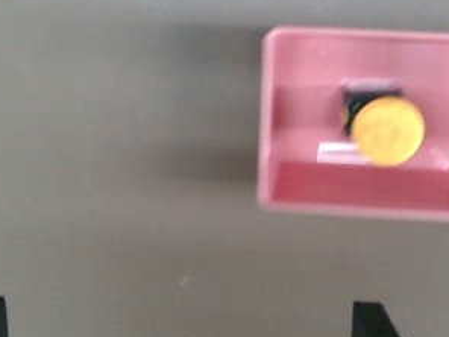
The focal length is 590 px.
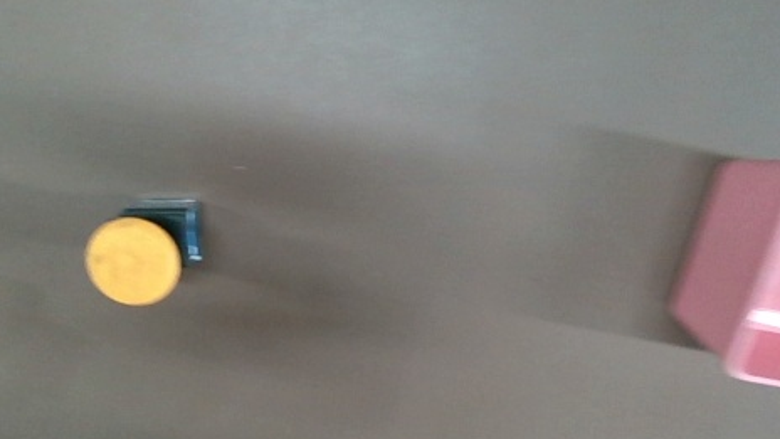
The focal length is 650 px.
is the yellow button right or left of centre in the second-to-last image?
right
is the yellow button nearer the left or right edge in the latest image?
left
